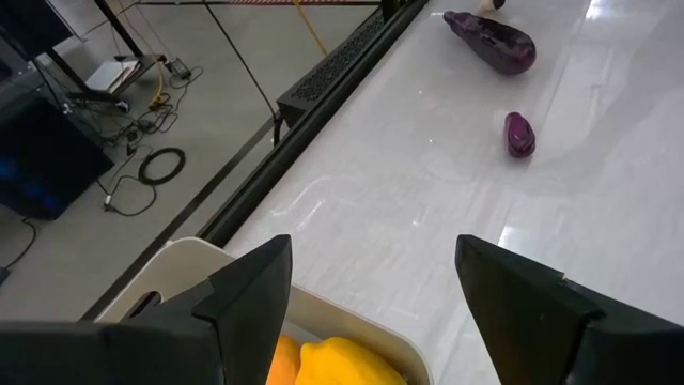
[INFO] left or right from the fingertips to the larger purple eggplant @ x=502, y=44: right
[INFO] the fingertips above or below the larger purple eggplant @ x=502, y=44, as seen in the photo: below
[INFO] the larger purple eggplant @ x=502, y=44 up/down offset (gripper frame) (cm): up 8.3
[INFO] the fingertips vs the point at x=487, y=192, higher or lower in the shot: lower
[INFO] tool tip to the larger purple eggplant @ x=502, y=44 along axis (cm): 31.2
